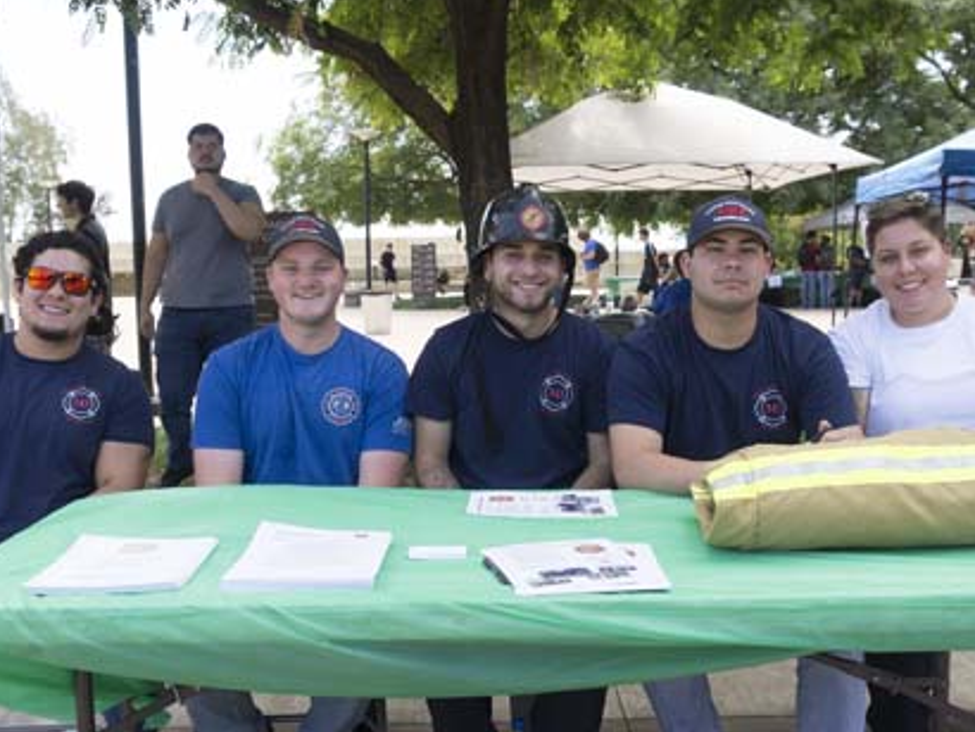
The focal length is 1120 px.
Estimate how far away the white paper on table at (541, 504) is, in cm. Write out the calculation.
Edge pixels: (467, 504), (615, 504)
Physical span ≈ 35.2 cm
Span in pixels = 615 − 467 = 148 px
Distance = focal length × physical span ÷ span in pixels = 1120 × 35.2 ÷ 148 = 266.4 cm
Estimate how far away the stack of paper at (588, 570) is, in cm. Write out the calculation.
Edge pixels: (484, 566), (659, 562)
Physical span ≈ 32.5 cm
Span in pixels = √((659 − 484)² + (566 − 562)²) = 175 px
Distance = focal length × physical span ÷ span in pixels = 1120 × 32.5 ÷ 175 = 208.0 cm
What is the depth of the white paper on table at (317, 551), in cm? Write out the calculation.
Edge pixels: (238, 556), (386, 554)
Physical span ≈ 28.3 cm
Span in pixels = √((386 − 238)² + (556 − 554)²) = 148 px
Distance = focal length × physical span ÷ span in pixels = 1120 × 28.3 ÷ 148 = 214.2 cm
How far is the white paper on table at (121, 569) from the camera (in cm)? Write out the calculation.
Edge pixels: (26, 586), (216, 538)
Physical span ≈ 37.6 cm
Span in pixels = √((216 − 26)² + (586 − 538)²) = 196 px
Distance = focal length × physical span ÷ span in pixels = 1120 × 37.6 ÷ 196 = 214.9 cm
